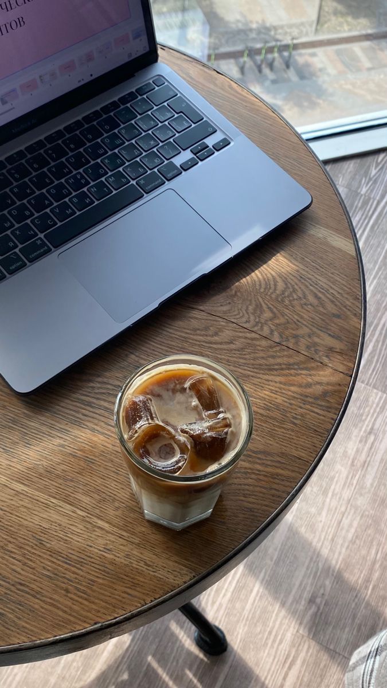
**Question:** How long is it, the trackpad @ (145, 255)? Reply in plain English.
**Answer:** 117 mm.

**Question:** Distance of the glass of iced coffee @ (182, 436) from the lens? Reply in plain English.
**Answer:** About 677 mm from the camera.

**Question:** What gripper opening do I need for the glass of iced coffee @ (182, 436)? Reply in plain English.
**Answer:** Roughly 92 mm.

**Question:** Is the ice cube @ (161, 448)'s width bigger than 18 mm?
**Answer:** yes

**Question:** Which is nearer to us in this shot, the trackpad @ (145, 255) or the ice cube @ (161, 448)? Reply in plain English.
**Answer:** The ice cube.

